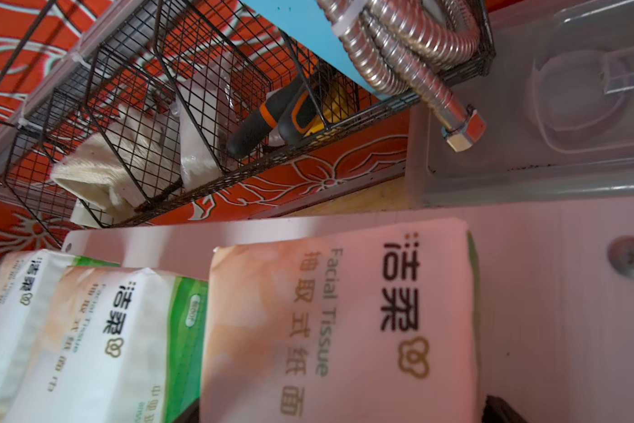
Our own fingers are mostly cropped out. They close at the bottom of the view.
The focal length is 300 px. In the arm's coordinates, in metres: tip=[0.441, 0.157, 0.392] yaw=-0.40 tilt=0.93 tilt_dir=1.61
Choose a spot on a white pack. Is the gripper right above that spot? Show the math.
White pack: at (12, 316)
Spot straight below the gripper: (358, 416)
Error right in the image ≈ -0.255 m
Error up in the image ≈ 0.040 m
Image right, in the arm's axes = (cos(yaw), sin(yaw)) = (cos(-0.40), sin(-0.40)) = (0.921, -0.389)
Image up, in the arm's axes = (-sin(yaw), cos(yaw)) = (0.389, 0.921)
Move = error right × image right + error up × image up = -0.255 × (0.921, -0.389) + 0.040 × (0.389, 0.921) = (-0.219, 0.136) m
Target = tip + move = (0.441, 0.157) + (-0.219, 0.136) = (0.222, 0.293) m
Distance to move = √((-0.219)² + 0.136²) = 0.258 m
Lined up (within 0.02 m)? 0.258 ≥ 0.02, so no
